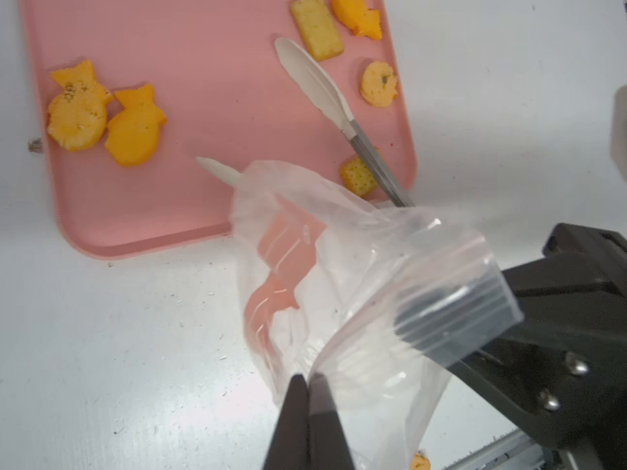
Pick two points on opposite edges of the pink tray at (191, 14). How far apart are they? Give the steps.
Actual size ≈ 32.8 cm
Edge pixels: (39, 109), (393, 47)
Size in pixels = √((393 − 39)² + (109 − 47)²) = 359 px
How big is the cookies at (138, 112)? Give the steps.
Actual size ≈ 6.4 cm
Edge pixels: (127, 166), (145, 83)
Size in pixels = √((145 − 127)² + (166 − 83)²) = 85 px
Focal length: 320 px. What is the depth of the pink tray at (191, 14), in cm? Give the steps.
Depth = focal length × actual size ÷ size in pixels = 320 × 32.8 ÷ 359 = 29.2 cm
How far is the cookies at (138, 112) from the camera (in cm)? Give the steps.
Depth = focal length × actual size ÷ size in pixels = 320 × 6.4 ÷ 85 = 24.1 cm
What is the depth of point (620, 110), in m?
0.119
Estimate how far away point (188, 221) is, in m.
0.266
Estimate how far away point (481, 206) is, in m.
0.379
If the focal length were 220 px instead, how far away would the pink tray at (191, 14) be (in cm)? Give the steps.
Depth = focal length × actual size ÷ size in pixels = 220 × 32.8 ÷ 359 = 20.1 cm
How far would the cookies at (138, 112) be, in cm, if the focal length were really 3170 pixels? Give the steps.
Depth = focal length × actual size ÷ size in pixels = 3170 × 6.4 ÷ 85 = 238.7 cm
